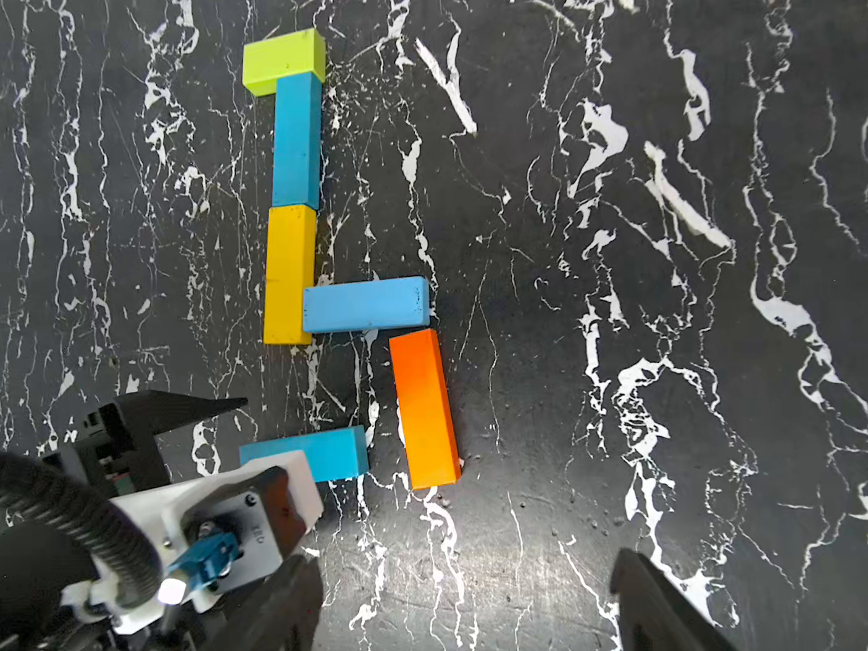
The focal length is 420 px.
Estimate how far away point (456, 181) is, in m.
0.27
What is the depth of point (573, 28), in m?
0.26
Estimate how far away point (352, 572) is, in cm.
27.7
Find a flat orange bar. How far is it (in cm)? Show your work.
Position in the image: (425, 408)
Endpoints: (399, 414), (449, 405)
Apparent size = sqrt((449 - 399)^2 + (414 - 405)^2) = 51 px
Actual size ≈ 3.2 cm
Distance from the camera = focal length * actual size / apparent size = 420 * 3.2 / 51 = 26.4 cm
